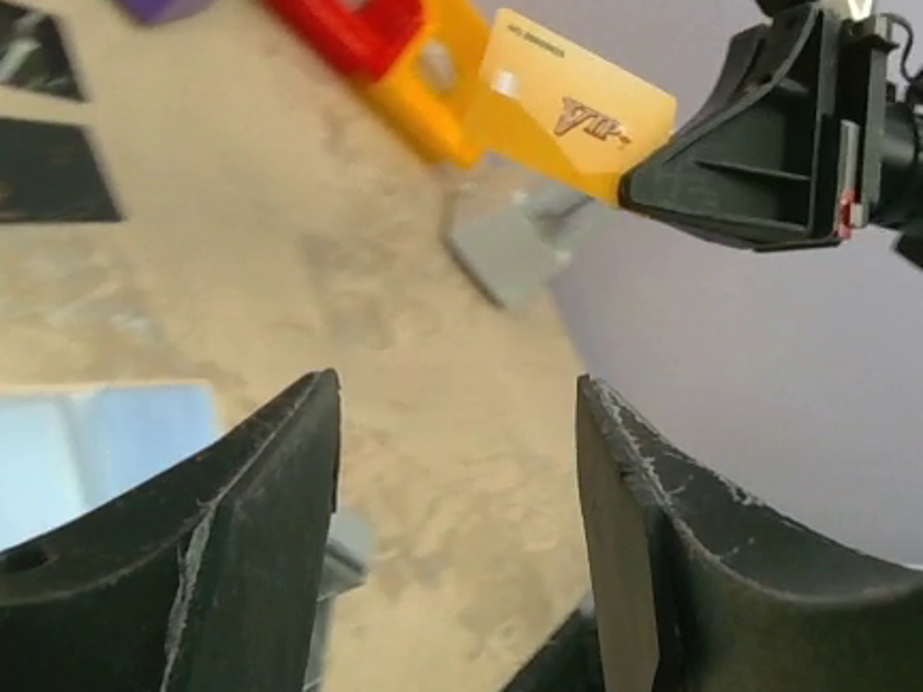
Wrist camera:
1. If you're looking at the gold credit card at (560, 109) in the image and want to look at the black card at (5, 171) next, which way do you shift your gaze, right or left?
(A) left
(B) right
A
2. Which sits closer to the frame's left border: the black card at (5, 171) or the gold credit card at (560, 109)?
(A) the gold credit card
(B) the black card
B
